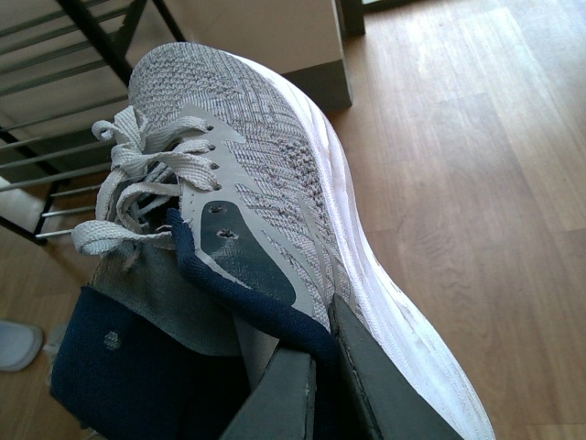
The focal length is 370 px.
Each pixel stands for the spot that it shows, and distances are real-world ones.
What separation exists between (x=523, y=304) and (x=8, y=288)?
3.482 ft

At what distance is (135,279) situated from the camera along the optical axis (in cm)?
12.5

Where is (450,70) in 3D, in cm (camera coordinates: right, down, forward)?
(35.7, -35.2, 82.6)

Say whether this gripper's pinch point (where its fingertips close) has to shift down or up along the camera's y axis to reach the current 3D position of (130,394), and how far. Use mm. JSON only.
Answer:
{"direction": "down", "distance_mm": 32}

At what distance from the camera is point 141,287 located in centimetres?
12.5

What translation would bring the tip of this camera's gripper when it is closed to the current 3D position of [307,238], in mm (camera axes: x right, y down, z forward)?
(-4, -18, 10)

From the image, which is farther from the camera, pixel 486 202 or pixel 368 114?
pixel 368 114

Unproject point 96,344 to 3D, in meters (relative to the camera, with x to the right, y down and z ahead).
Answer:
(-0.063, 0.038, 0.116)

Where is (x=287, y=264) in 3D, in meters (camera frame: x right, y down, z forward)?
(-0.001, 0.010, 0.091)

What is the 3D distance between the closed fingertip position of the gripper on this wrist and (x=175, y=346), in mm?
59

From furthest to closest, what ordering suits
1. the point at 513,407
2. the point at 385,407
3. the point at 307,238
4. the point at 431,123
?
the point at 431,123, the point at 513,407, the point at 307,238, the point at 385,407

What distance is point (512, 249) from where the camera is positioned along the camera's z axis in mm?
590

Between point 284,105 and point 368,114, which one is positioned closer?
point 284,105

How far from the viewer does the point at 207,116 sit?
0.156 m

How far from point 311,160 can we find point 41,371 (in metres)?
0.839

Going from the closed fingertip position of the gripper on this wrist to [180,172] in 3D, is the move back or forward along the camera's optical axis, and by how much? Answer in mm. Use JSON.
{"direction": "forward", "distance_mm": 25}

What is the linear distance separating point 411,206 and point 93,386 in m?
0.631

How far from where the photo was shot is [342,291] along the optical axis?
113 mm

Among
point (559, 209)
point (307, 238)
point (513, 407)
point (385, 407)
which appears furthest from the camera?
point (559, 209)

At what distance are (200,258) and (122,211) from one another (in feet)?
0.192

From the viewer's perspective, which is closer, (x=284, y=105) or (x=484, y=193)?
(x=284, y=105)

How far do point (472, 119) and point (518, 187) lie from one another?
0.178 meters

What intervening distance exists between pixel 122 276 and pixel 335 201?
0.262 feet

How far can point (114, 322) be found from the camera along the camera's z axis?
4.73 inches

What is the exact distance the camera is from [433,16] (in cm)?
95.6

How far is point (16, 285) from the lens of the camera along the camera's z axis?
0.846 metres

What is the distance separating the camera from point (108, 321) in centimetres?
12.0
